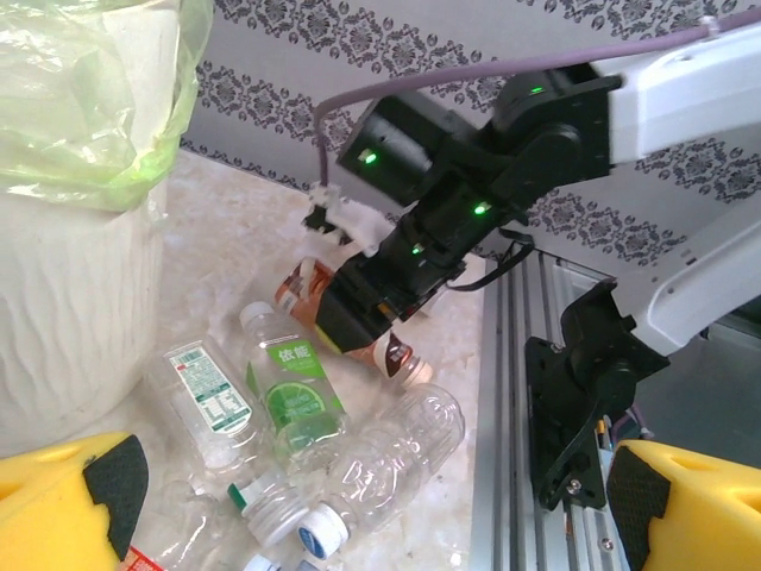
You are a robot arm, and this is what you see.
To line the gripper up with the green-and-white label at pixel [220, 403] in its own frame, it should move 4 inches to the left and 6 inches down.
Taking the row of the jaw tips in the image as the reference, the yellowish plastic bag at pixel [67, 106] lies above it.
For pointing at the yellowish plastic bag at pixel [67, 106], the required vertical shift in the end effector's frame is up.
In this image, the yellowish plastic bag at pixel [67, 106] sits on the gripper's left.
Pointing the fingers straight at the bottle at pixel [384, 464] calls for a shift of 0 inches to the right and 8 inches down.
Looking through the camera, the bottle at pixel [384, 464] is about 14 inches away.
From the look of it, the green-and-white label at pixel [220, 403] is 13 inches from the camera.
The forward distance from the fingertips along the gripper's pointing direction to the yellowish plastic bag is 5 inches.
